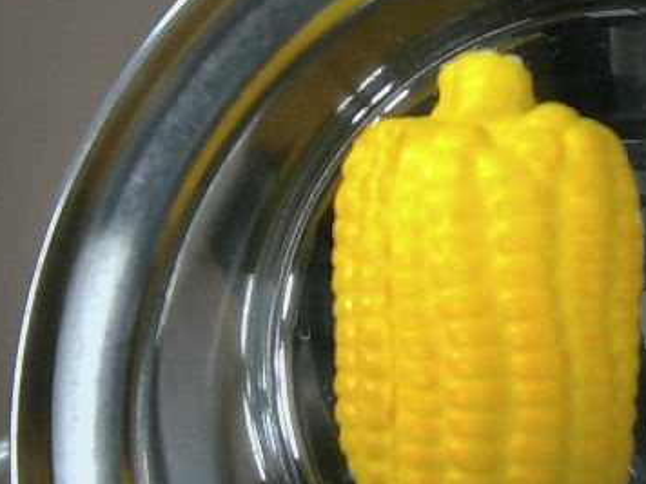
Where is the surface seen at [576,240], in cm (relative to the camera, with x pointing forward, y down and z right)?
(12.3, 0.0, 3.8)

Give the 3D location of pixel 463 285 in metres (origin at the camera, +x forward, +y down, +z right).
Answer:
(0.123, 0.006, 0.021)

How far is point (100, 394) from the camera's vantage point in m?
0.171

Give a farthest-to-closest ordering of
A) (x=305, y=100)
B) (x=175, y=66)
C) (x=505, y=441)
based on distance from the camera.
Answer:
(x=305, y=100)
(x=175, y=66)
(x=505, y=441)

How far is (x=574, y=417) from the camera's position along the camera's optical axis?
0.399 feet

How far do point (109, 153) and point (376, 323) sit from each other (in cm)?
6.3

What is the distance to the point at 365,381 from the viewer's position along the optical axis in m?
0.134

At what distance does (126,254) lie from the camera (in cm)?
16.9

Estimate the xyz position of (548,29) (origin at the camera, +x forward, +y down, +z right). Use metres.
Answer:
(0.190, -0.049, 0.052)

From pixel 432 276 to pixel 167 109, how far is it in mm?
66

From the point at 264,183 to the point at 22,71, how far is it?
14.8cm

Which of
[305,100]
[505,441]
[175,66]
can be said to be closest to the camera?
[505,441]

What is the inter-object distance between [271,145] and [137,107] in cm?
3.5

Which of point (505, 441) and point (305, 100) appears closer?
point (505, 441)

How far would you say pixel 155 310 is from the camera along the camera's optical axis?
0.177m

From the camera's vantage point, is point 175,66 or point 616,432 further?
point 175,66

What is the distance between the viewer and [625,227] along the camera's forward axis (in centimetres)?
12.6

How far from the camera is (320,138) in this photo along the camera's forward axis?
0.635 feet

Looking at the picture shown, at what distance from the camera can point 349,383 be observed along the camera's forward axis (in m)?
0.137

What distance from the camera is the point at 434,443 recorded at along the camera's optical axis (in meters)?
0.125

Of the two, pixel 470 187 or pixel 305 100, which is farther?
pixel 305 100

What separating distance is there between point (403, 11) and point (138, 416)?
0.099m
